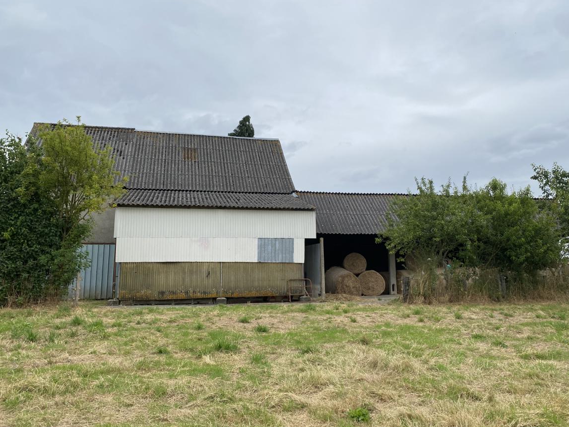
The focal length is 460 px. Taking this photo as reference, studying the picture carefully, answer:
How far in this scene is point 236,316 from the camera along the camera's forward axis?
11547mm

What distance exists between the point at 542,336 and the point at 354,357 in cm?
443

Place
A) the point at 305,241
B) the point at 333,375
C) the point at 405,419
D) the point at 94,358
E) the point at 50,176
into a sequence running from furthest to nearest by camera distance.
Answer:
the point at 305,241, the point at 50,176, the point at 94,358, the point at 333,375, the point at 405,419

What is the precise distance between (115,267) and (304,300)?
6.99 m

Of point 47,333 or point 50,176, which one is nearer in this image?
point 47,333

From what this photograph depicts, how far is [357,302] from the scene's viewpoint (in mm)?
16590

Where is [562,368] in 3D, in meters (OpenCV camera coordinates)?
(3.65, 2.03, 6.05)

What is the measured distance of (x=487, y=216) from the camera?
15164 millimetres

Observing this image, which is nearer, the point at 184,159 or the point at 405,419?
the point at 405,419

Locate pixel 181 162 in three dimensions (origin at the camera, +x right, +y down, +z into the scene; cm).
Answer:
(-498, -245, 2249)

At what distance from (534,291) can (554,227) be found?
239 cm

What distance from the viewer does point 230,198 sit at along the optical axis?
61.8ft

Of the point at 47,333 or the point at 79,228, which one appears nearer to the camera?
the point at 47,333

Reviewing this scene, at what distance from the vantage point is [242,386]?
17.3 feet

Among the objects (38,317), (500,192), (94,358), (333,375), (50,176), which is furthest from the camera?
(500,192)

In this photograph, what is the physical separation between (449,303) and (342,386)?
1065 centimetres

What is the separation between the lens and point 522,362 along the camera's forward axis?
6335 millimetres

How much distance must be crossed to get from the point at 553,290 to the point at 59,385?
632 inches

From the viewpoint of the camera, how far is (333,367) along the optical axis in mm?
6003

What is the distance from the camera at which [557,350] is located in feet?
23.7

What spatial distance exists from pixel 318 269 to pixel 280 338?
10.2 metres

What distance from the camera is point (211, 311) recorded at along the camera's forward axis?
1264 cm

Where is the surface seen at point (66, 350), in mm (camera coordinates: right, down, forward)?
(-3389, 2130, 7239)
